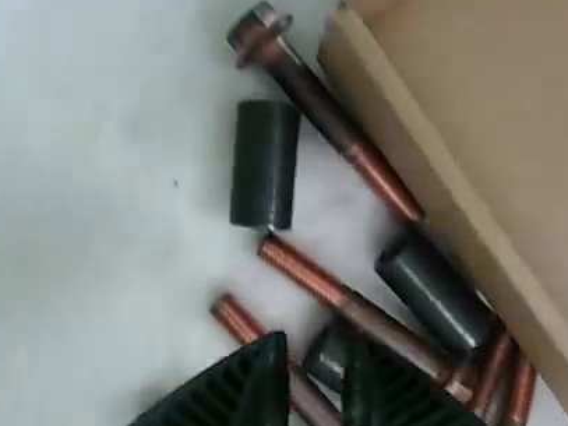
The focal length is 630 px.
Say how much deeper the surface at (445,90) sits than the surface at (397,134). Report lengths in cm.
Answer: 3.1
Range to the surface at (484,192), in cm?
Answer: 19.1
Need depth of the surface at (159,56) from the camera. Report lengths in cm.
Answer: 18.8
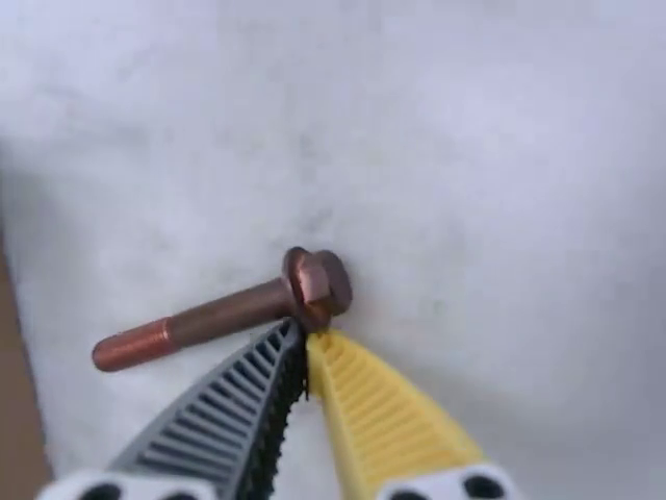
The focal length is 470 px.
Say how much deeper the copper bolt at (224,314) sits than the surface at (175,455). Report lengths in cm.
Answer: 4.6
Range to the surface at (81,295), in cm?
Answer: 13.6
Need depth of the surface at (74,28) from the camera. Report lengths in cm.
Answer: 11.3
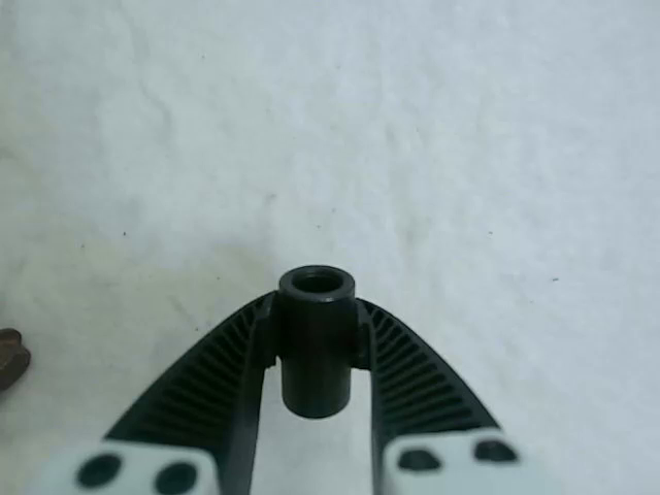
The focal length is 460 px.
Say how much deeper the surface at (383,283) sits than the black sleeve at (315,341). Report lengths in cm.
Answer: 6.6
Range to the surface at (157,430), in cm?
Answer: 8.6
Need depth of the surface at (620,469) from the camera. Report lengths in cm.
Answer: 19.3
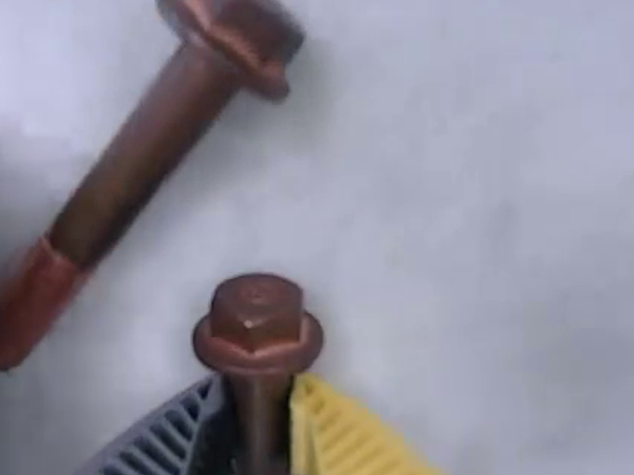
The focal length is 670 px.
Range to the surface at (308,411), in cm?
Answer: 11.1
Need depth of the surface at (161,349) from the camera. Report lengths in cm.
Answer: 12.7
